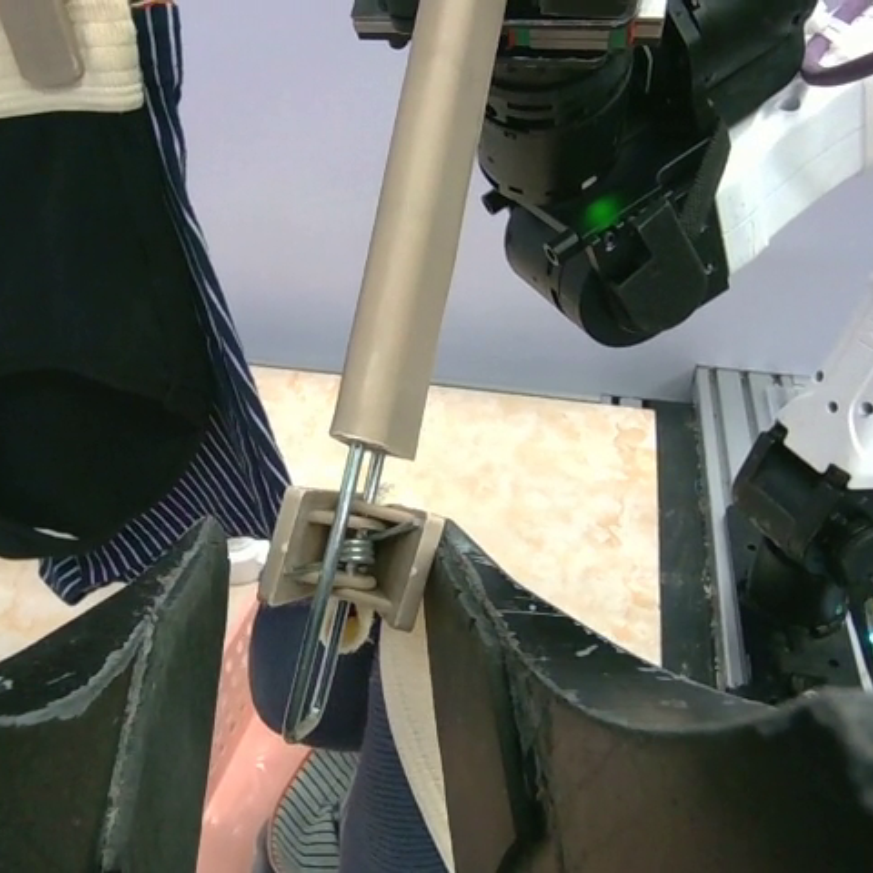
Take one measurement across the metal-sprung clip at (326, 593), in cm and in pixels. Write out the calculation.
Physical size ≈ 2.6 cm
Endpoints: (263, 575), (415, 619)
Apparent size = √((415 - 263)² + (619 - 575)²) = 158 px
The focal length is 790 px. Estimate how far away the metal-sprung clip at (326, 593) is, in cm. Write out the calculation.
Distance from the camera = focal length · physical size / apparent size = 790 · 2.6 / 158 = 13.0 cm
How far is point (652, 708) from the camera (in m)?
0.06
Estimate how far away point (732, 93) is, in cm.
28.4
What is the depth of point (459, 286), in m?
0.83
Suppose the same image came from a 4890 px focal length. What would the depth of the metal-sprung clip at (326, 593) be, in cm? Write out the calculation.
Distance from the camera = focal length · physical size / apparent size = 4890 · 2.6 / 158 = 80.5 cm
